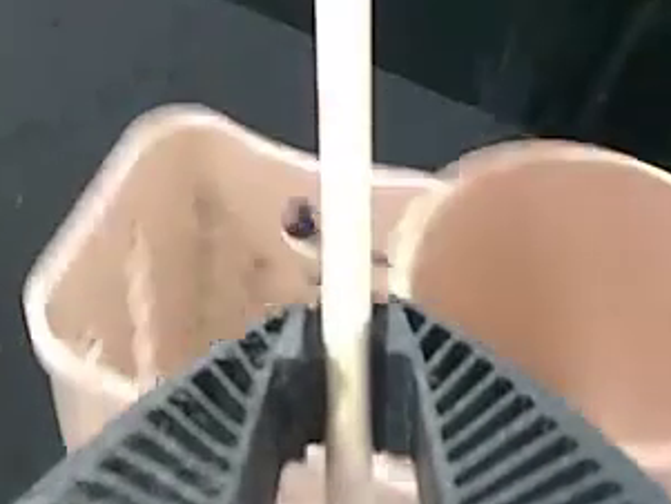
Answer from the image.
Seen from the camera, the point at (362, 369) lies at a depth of 13.1 centimetres.
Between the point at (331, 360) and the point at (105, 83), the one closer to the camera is the point at (331, 360).
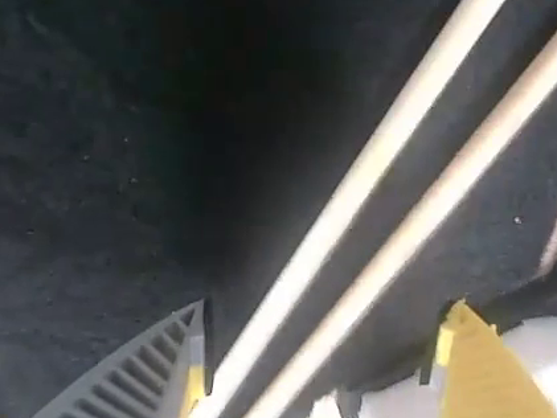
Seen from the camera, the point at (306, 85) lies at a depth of 11.0 centimetres.
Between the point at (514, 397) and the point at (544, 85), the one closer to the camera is the point at (514, 397).
